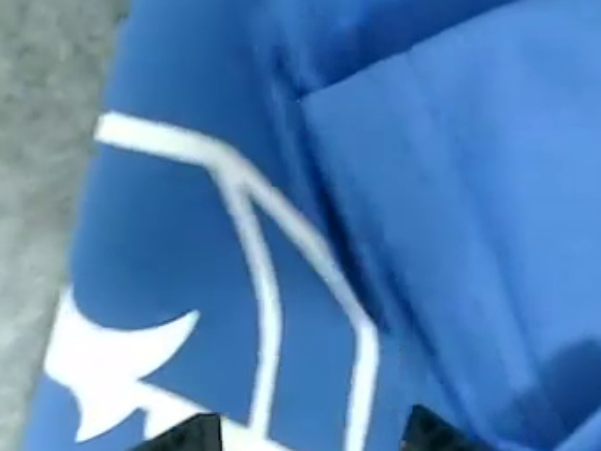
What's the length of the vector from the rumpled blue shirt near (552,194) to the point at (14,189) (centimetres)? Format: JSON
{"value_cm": 10.6}

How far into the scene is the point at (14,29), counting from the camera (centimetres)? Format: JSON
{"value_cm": 16.0}

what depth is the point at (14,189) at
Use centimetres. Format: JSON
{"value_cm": 16.5}

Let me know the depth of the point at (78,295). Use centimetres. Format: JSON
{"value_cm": 16.2}

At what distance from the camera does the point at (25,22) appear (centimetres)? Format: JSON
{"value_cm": 16.0}

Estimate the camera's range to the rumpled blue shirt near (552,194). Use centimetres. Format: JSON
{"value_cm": 14.6}

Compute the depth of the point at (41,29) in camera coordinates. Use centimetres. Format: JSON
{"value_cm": 16.0}

